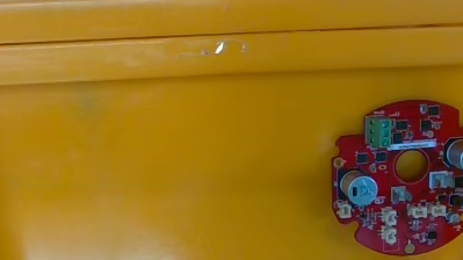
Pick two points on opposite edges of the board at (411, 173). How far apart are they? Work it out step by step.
Real size ~ 9.0 cm
Edge pixels: (411, 100), (411, 254)
Size in pixels = 254 - 100 = 154 px
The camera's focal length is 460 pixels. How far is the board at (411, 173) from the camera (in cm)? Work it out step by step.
Depth = focal length * real size / size in pixels = 460 * 9.0 / 154 = 26.9 cm
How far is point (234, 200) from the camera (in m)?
0.267
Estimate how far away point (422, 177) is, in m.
0.257
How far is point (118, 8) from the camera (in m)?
0.167
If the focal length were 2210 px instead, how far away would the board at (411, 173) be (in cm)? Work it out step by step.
Depth = focal length * real size / size in pixels = 2210 * 9.0 / 154 = 129.2 cm
